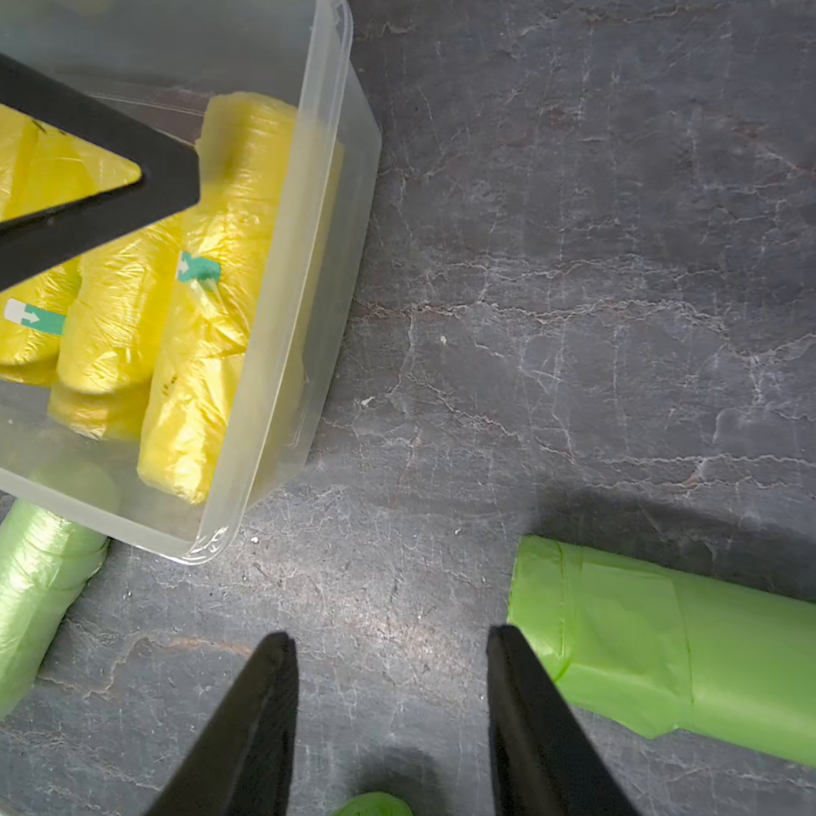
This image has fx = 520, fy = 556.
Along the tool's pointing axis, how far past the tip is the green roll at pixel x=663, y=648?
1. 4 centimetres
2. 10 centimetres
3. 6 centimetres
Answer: 3
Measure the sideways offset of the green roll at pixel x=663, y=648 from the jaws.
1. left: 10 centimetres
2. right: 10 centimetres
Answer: 2
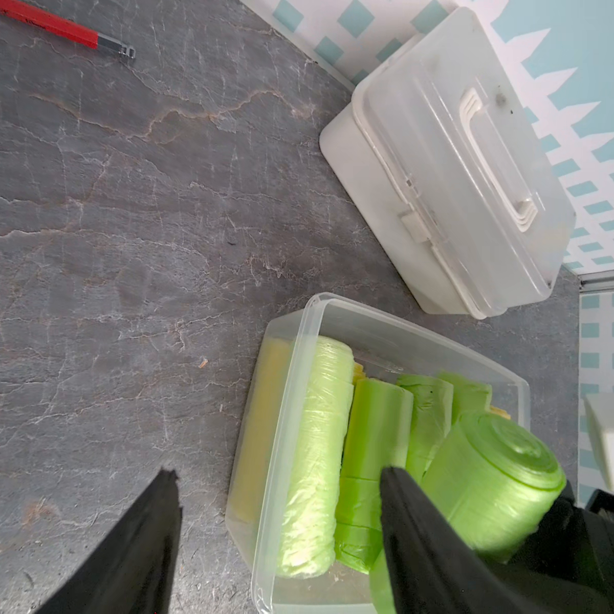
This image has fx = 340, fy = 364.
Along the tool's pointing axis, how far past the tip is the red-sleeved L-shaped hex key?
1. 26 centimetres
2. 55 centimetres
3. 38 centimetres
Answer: 1
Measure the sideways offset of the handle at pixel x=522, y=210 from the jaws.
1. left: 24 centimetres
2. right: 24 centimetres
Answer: 2
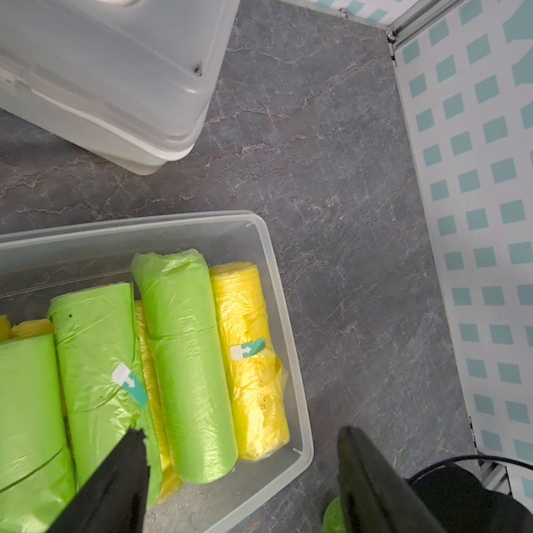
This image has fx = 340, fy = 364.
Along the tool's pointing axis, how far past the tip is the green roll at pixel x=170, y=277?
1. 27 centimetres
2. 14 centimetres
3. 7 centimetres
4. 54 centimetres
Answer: 2
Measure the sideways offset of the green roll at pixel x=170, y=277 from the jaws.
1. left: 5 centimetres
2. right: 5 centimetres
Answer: 1
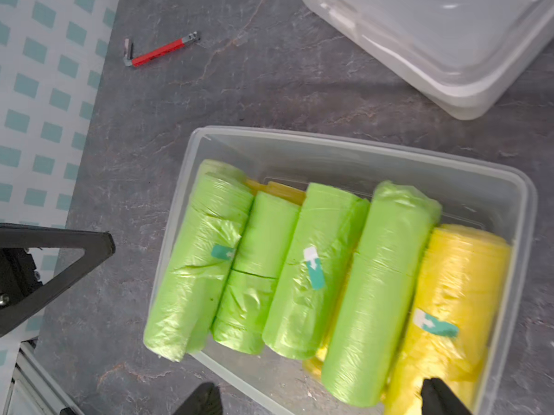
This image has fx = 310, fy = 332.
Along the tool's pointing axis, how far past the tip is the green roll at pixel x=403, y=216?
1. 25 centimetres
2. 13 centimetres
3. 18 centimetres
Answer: 2
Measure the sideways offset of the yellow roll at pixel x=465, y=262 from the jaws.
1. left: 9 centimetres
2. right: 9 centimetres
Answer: 2
